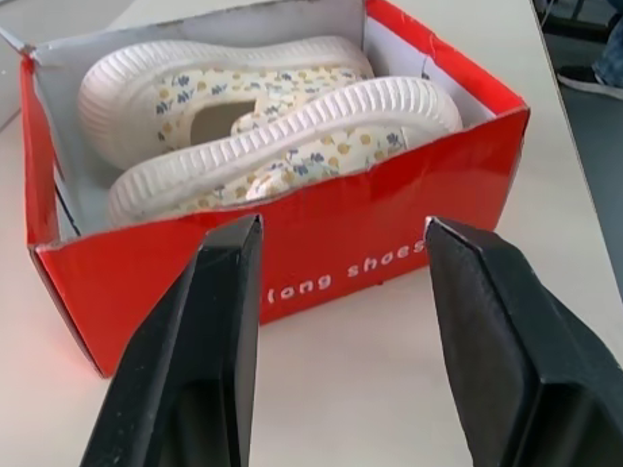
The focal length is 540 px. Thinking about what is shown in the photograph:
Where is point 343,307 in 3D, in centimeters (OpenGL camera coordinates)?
(1.3, -3.1, -22.9)

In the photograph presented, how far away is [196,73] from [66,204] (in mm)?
85

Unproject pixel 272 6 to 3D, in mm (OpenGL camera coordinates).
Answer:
(-21, 120, -273)

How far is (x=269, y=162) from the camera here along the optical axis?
20.5 centimetres

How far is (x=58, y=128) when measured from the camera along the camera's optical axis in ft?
0.87

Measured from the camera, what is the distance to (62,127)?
266mm

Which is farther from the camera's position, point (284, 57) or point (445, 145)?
point (284, 57)

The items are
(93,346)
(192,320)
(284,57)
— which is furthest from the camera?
(284,57)

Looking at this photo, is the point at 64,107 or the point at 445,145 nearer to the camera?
the point at 445,145

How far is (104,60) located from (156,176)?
0.09m

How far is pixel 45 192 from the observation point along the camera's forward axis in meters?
0.19

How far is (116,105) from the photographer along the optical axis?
243mm

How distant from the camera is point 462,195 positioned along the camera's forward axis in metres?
0.21

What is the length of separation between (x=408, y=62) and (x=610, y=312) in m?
0.15

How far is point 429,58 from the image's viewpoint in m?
0.26

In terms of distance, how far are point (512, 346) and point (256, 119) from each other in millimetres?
181

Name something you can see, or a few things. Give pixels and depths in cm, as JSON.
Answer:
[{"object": "shoes", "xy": [275, 131], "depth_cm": 20.7}]

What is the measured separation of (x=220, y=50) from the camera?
262 mm
